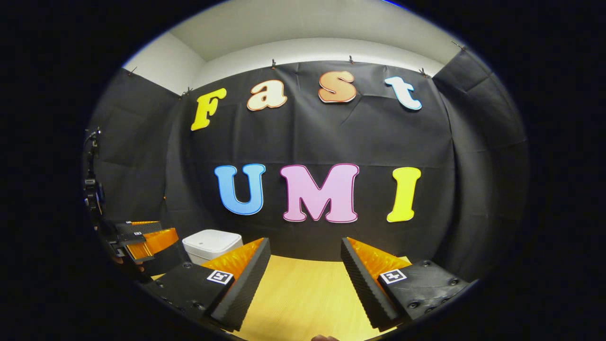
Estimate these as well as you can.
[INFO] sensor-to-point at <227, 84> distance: 805 mm
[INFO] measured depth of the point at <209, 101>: 845 mm
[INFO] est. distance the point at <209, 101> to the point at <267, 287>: 1379 mm
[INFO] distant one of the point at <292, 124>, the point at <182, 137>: the point at <182, 137>
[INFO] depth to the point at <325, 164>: 683 mm
